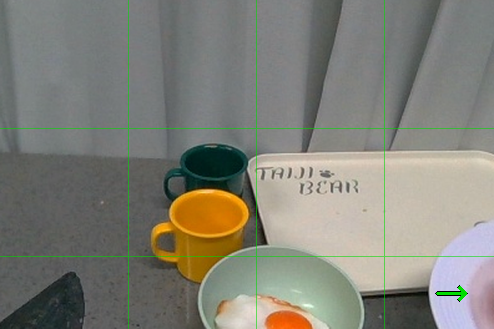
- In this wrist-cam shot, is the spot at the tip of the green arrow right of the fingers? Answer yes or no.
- yes
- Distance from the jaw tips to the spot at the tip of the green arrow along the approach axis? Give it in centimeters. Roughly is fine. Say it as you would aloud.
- twenty-one centimetres
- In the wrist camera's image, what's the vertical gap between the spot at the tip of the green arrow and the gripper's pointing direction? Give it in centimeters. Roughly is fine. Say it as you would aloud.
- down by eighteen centimetres
